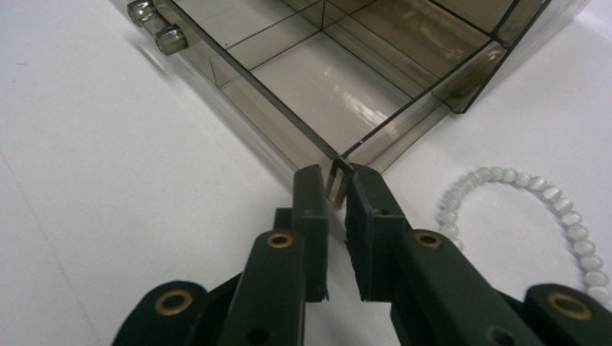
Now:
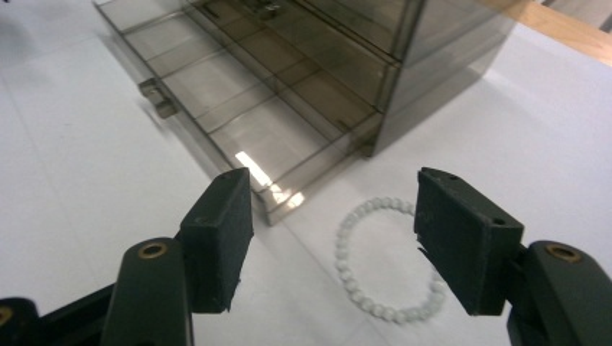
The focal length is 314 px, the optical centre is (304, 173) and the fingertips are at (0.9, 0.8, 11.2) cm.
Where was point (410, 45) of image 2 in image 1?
out of view
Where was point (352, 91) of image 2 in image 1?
[454, 13]
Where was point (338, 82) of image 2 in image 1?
[428, 3]
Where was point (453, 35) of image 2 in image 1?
out of view
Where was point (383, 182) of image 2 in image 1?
[483, 147]
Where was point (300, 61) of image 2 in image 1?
out of view
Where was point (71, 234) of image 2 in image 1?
[35, 225]
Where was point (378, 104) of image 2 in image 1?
[501, 28]
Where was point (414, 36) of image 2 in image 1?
out of view
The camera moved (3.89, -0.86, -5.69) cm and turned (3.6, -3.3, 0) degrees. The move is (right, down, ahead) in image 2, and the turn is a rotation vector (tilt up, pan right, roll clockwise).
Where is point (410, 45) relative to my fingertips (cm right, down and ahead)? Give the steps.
In image 1: out of view, so can't triangulate
Depth by eye ~ 13.1 cm
Right of the camera = (x - centre x) * depth / focal length = (410 - 304) * 13.1 / 314 = 4.4 cm
Down from the camera = (y - centre y) * depth / focal length = (45 - 173) * 13.1 / 314 = -5.3 cm
Offset = (right, down, depth) - fingertips = (4.4, -5.3, 13.1) - (0.9, 0.8, 11.2) = (3.5, -6.1, 1.9) cm
Between the fingers? no
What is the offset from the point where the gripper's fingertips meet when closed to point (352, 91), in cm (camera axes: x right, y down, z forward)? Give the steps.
In image 1: (454, 13)
Lens distortion: small
With the camera's turn undone = (454, 13) rotated by (-3.6, 3.3, 0) degrees = (472, 33)
Disparity in x = 472 - 352 = 120 px
Pixels from centre = 472 - 304 = 168 px
Depth = (focal length * move right - pixels from centre * move ahead) / disparity = (314 * 3.89 - 168 * (-5.69)) / 120 = (1221.46 - (-955.92)) / 120 = 2177.38 / 120 = 18.1 cm
Right of the camera = (x - centre x) * depth / focal length = (352 - 304) * 18.1 / 314 = 2.8 cm
Down from the camera = (y - centre y) * depth / focal length = (91 - 173) * 18.1 / 314 = -4.7 cm
Offset = (right, down, depth) - fingertips = (2.8, -4.7, 18.1) - (0.9, 0.8, 11.2) = (1.9, -5.5, 6.9) cm
Between the fingers? no
